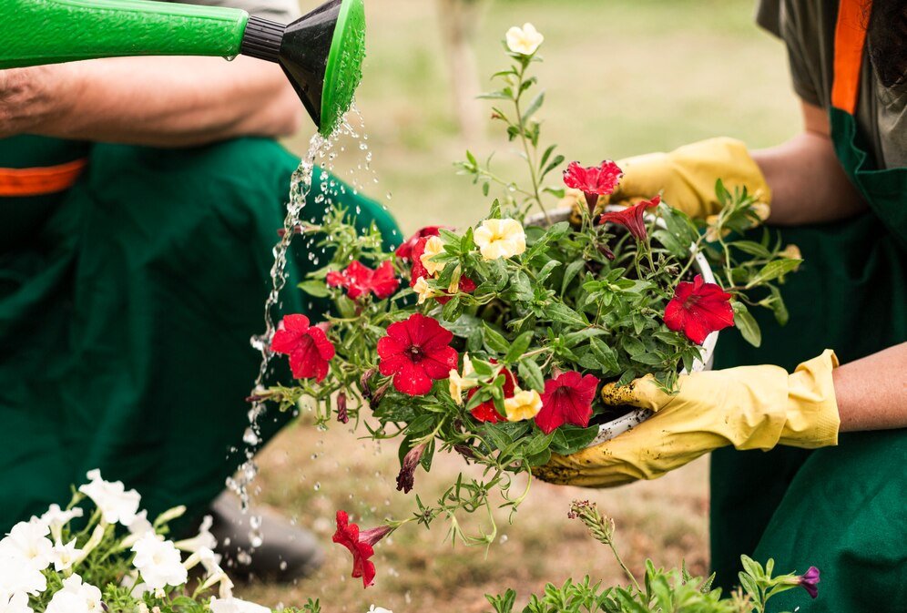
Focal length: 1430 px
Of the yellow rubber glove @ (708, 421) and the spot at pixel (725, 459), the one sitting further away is the spot at pixel (725, 459).
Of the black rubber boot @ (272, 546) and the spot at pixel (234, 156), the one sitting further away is the black rubber boot @ (272, 546).
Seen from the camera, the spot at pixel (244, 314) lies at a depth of 1.413m.
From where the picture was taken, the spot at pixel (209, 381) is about 1.424m away.
